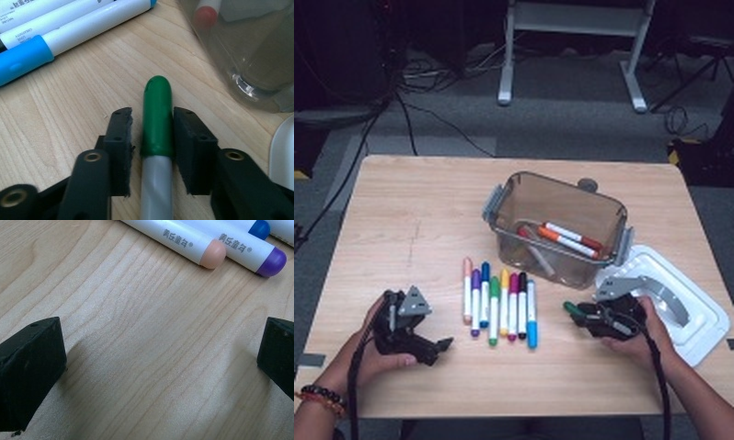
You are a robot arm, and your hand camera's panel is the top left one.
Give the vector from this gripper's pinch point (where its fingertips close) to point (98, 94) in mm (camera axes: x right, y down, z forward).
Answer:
(-32, -16, 10)

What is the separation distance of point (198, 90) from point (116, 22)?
7.4 centimetres

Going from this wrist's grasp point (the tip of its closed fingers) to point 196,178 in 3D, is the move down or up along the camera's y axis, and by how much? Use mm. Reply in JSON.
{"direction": "down", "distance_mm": 18}

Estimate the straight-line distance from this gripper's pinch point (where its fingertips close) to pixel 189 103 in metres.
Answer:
0.028

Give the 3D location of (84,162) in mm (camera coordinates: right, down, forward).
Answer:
(-20, 16, 61)

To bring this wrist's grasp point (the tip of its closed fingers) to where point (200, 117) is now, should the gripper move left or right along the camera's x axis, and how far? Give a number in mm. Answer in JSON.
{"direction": "right", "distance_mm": 29}

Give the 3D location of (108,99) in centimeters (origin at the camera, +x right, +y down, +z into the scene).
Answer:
(-2.4, -0.7, 12.2)

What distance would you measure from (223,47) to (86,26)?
8.7 centimetres

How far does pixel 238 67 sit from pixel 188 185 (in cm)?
7.2

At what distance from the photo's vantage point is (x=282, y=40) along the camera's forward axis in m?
0.082

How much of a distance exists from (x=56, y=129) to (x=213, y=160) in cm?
8.6

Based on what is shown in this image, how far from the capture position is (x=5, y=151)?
4.11 inches

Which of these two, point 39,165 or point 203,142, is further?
point 39,165

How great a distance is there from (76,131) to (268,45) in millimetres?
104

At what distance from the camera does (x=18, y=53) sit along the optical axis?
0.375 ft

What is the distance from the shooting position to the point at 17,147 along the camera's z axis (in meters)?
0.106

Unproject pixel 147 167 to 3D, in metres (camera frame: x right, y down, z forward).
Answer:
(0.000, 0.023, 0.080)

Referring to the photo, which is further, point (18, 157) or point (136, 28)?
point (136, 28)

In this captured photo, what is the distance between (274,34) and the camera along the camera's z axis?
0.275ft

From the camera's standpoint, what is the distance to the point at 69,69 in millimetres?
130

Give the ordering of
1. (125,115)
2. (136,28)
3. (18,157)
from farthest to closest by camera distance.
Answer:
(136,28)
(18,157)
(125,115)

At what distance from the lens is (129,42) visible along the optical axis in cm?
14.2

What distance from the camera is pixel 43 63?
0.410 ft

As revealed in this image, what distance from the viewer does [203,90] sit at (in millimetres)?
128

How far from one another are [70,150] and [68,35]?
73mm

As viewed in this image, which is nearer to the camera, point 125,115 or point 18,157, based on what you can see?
point 125,115

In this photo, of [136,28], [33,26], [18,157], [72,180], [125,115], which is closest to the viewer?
[72,180]
